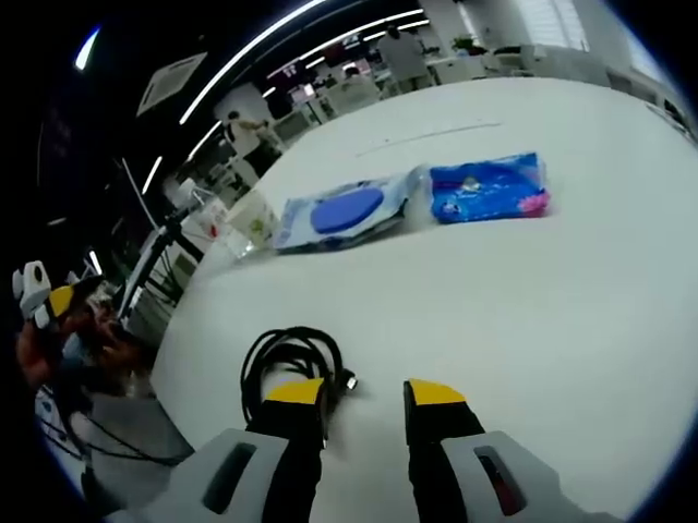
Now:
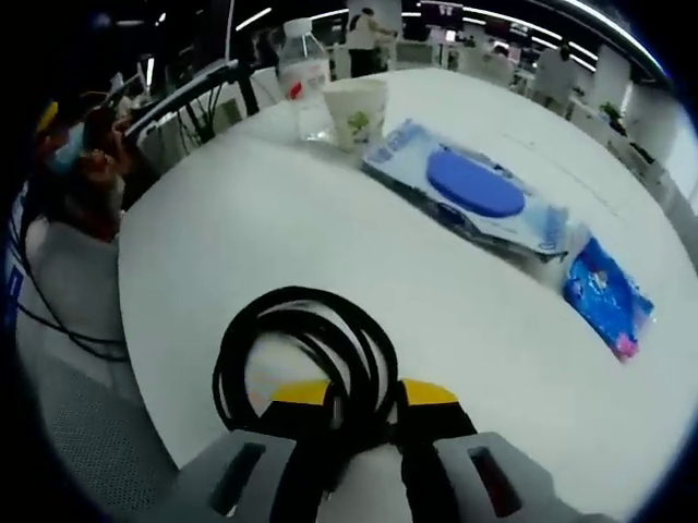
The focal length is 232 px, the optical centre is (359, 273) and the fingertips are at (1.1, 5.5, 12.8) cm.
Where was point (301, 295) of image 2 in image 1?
[281, 335]
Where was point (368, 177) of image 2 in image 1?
[285, 255]
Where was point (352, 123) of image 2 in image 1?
[255, 229]
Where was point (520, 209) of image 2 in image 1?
[381, 199]
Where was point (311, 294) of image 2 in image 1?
[286, 333]
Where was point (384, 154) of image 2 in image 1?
[284, 235]
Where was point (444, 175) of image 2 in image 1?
[322, 221]
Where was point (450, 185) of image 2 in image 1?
[327, 224]
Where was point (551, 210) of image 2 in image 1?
[400, 182]
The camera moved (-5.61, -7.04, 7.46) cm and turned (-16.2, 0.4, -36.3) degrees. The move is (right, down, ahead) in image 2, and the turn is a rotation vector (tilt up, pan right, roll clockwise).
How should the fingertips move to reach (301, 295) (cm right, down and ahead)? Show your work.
Same point in image 1: (281, 335)
Lens distortion: small
With the camera's turn undone = (281, 335) rotated by (16.2, -0.4, 36.3) degrees = (278, 214)
Disparity in y = 214 − 295 = -81 px
Pixels from centre = 214 − 273 = -59 px
Depth = (focal length × move down − pixels from centre × move ahead) / disparity = (232 × (-7.04) − (-59) × 7.46) / (-81) = (-1633.28 − (-440.14)) / (-81) = -1193.14 / (-81) = 14.7 cm
Right of the camera = (x − centre x) × depth / focal length = (301 − 359) × 14.7 / 232 = -3.7 cm
Down from the camera = (y − centre y) × depth / focal length = (295 − 273) × 14.7 / 232 = 1.4 cm
Offset = (right, down, depth) − fingertips = (-3.7, 1.4, 14.7) − (1.1, 5.5, 12.8) = (-4.8, -4.1, 1.9) cm
If I closed now, would that point be between the fingertips? no
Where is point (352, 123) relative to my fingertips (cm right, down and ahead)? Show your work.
Same point in image 1: (255, 229)
Lens distortion: too large to triangulate
Depth ≈ 20.9 cm
Right of the camera ≈ -0.7 cm
Down from the camera ≈ -15.8 cm
Offset = (right, down, depth) − fingertips = (-0.7, -15.8, 20.9) − (1.1, 5.5, 12.8) = (-1.8, -21.3, 8.1) cm
If I closed now, would that point be between the fingertips? no
